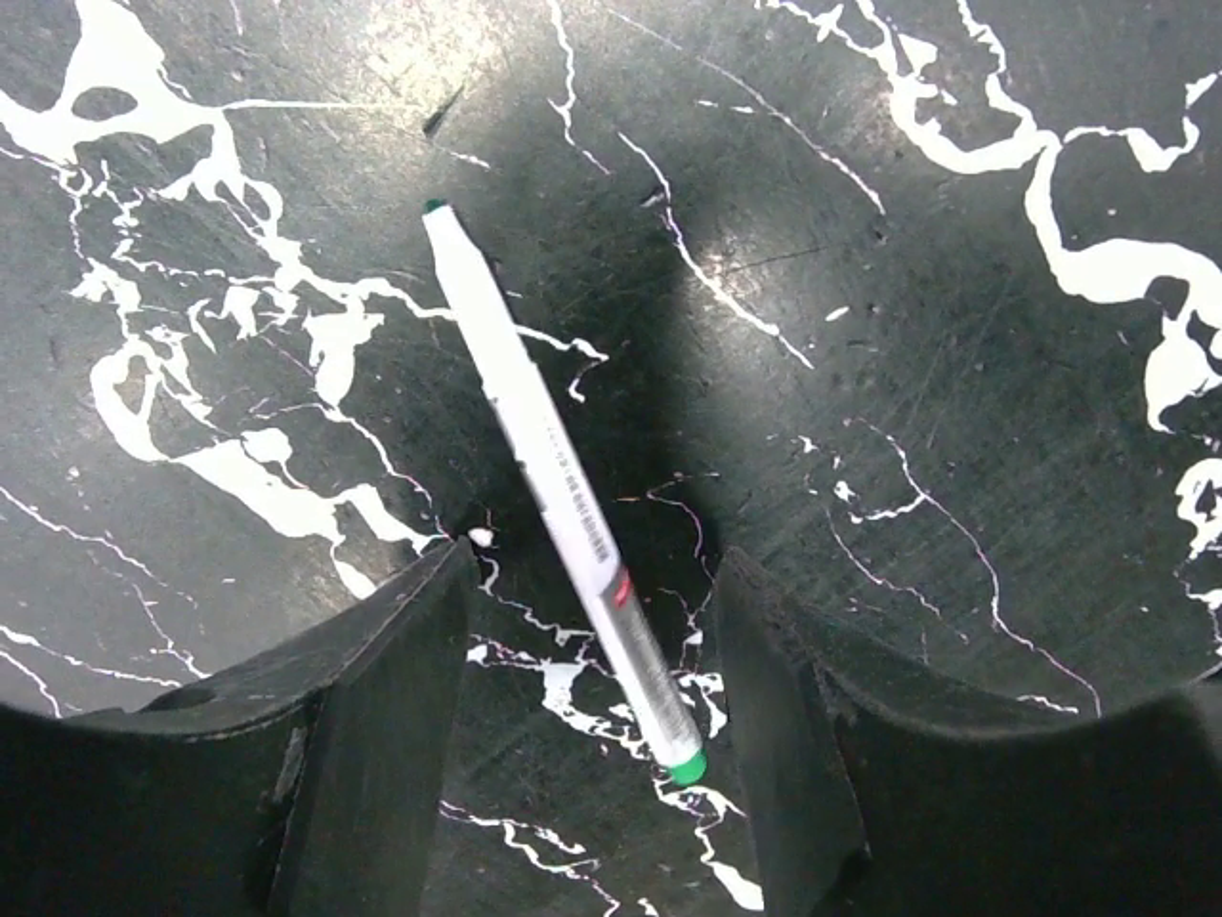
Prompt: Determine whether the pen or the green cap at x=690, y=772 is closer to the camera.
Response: pen

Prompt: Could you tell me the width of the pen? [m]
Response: 0.011

